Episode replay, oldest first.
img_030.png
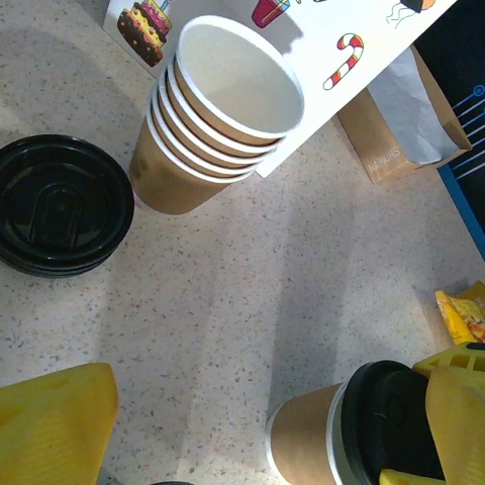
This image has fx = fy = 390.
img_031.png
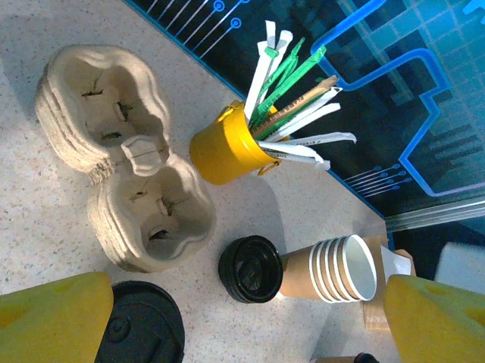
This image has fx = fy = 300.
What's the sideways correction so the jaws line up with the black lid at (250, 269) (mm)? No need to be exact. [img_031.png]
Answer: Right 5mm
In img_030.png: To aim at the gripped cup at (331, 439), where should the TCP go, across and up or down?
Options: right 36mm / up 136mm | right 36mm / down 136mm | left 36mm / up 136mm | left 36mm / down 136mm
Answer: right 36mm / down 136mm
